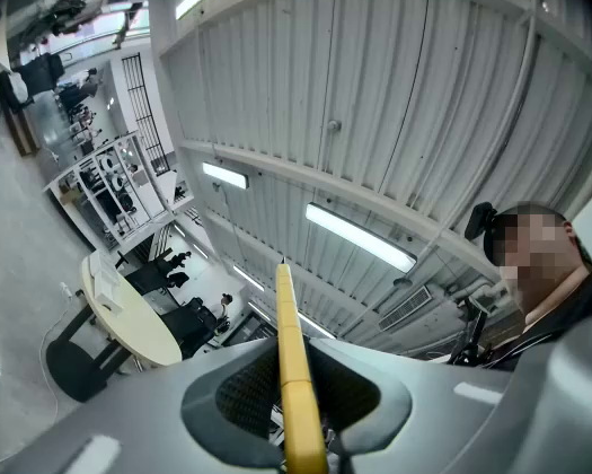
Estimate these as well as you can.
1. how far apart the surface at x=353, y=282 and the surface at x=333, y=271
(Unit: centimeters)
37.6 centimeters
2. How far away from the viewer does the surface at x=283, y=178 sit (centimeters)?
226.2 centimeters
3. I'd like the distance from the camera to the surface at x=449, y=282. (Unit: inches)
59.9 inches
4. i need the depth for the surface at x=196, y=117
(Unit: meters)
2.552 meters
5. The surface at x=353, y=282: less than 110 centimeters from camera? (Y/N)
N
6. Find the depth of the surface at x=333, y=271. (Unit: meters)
2.731 meters
